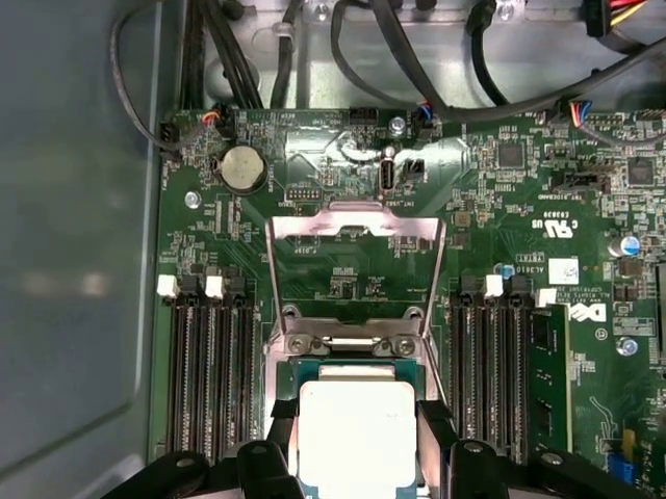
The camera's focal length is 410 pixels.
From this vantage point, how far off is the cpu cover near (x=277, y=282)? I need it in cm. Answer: 18.2 cm
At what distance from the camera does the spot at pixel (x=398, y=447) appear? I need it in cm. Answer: 14.4 cm
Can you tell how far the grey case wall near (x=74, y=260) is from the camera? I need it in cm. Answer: 13.7 cm
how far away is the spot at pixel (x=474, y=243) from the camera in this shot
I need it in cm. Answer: 18.5 cm
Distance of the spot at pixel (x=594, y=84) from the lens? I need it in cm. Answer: 17.5 cm
